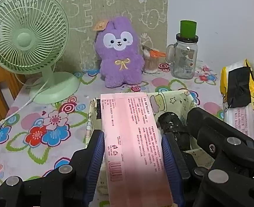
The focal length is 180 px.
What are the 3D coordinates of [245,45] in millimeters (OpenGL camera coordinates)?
(561, 260, -689)

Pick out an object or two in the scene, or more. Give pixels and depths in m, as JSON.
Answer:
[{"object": "pink tissue pack", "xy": [132, 142], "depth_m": 0.122}]

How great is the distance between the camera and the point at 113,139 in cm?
12.2

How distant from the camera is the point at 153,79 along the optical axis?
58.5 centimetres

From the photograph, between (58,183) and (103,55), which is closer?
(58,183)

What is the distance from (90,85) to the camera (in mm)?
575

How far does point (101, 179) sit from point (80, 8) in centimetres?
52.3

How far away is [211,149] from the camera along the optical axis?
3.39 inches

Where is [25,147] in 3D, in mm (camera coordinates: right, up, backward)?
(-239, -106, -369)

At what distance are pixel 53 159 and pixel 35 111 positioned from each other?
0.191m

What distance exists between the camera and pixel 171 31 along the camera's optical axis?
61.7 centimetres

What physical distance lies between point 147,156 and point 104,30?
1.636 ft

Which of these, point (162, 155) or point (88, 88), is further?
point (88, 88)

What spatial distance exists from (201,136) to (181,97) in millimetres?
272

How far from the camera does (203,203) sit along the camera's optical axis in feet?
0.179

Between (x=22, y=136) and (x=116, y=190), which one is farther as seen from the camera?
(x=22, y=136)

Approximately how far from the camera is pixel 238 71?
110 mm

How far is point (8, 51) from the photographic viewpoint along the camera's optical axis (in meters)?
0.353
